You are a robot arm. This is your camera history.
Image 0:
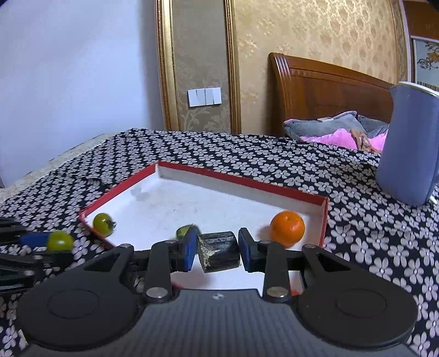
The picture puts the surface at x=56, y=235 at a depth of 172 mm.
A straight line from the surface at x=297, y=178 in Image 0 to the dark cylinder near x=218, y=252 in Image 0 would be 309 mm long.
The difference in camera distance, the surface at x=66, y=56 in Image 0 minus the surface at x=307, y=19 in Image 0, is -296 mm.
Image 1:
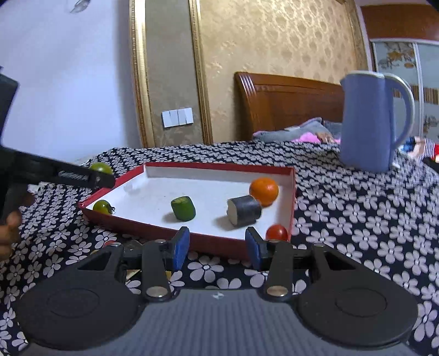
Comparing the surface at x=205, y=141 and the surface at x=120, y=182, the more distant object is the surface at x=205, y=141.
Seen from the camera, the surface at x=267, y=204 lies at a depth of 284 mm.
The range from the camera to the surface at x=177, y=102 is 1060 mm.
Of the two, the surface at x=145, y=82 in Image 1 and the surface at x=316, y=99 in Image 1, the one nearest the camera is the surface at x=145, y=82 in Image 1.
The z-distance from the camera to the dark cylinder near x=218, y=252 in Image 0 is 123 mm.
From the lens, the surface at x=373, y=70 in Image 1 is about 2170 mm away.
